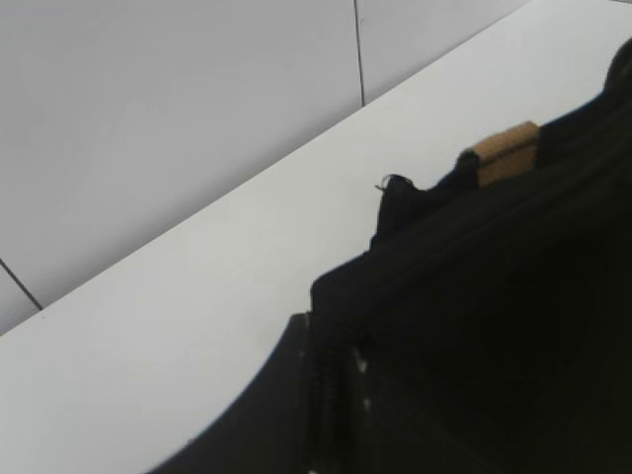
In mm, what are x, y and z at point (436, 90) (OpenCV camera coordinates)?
(139, -151, 563)

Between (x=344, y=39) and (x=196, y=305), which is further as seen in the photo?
(x=344, y=39)

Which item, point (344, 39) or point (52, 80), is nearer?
point (52, 80)

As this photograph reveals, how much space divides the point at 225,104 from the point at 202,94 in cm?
2.6

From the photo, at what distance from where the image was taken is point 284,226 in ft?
1.421

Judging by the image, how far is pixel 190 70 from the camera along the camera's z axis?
41.9cm

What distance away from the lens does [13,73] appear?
0.334 m

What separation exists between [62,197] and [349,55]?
0.321 meters

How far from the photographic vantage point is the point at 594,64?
552mm

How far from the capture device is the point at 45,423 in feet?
1.068

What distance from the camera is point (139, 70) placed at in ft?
1.283

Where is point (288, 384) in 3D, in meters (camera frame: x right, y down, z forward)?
(-0.005, 0.029, 0.085)

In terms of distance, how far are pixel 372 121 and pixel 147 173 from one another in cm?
24.4

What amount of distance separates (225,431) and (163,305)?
336mm

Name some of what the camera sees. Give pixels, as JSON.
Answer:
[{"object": "bag", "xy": [494, 297]}]

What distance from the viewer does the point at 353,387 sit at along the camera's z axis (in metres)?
0.085

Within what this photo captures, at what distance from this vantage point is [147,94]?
40.4cm

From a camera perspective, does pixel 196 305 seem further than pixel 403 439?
Yes
